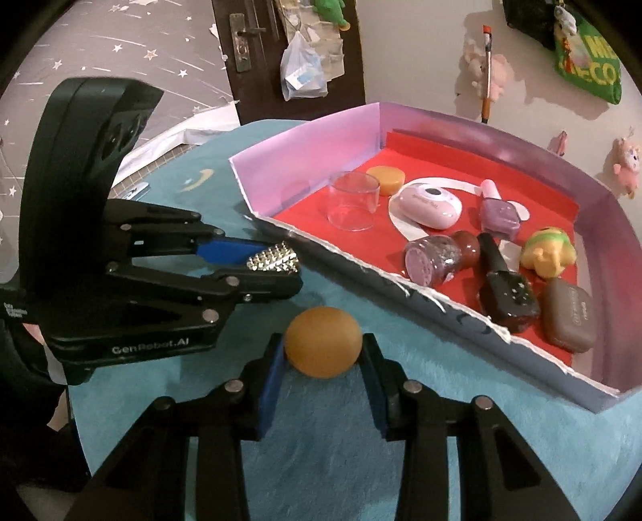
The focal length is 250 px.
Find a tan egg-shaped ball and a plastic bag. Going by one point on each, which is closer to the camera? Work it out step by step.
Tan egg-shaped ball: pixel (323, 342), depth ≈ 10.2 cm
Plastic bag: pixel (301, 68), depth ≈ 66.4 cm
Depths: 10.2 < 66.4
Answer: tan egg-shaped ball
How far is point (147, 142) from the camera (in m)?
0.479
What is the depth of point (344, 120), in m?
0.225
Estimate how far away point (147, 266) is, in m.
0.201
